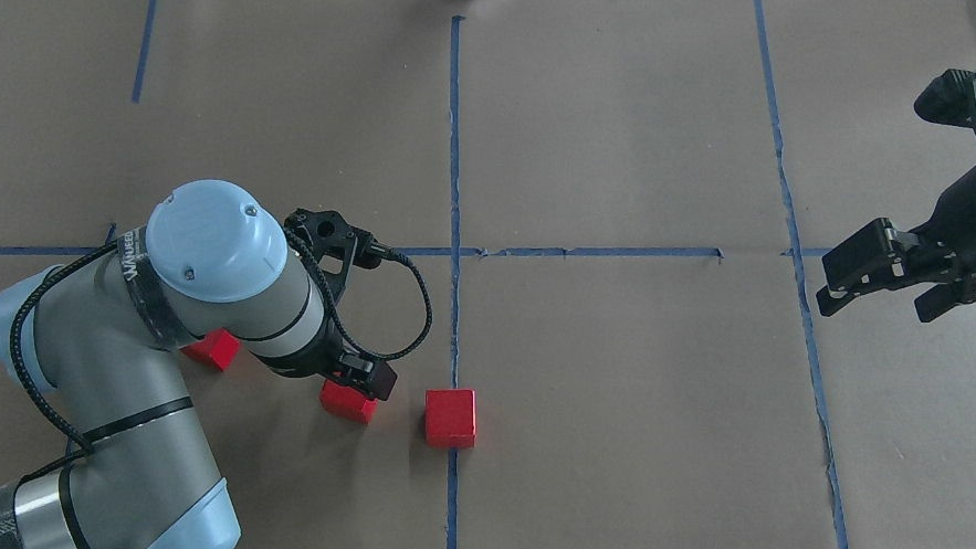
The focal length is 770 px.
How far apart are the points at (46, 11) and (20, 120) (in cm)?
17.7
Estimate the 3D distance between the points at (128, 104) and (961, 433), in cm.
104.3
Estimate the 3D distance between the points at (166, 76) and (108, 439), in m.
0.647
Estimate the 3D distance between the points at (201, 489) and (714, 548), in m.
0.516
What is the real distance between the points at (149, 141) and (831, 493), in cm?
87.5
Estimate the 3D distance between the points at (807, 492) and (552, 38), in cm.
64.1
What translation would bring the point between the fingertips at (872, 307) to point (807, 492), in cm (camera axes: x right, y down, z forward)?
2.3, 18.3, 17.4
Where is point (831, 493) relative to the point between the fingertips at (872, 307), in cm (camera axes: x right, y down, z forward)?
4.7, 18.4, 17.2
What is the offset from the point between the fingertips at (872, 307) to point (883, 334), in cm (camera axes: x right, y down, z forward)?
13.4, 1.8, 23.5
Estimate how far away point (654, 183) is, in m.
0.933
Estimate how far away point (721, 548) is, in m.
0.783
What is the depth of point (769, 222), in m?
0.913
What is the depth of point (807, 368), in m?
0.852
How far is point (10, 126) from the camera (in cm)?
95.1
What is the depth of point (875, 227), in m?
0.530
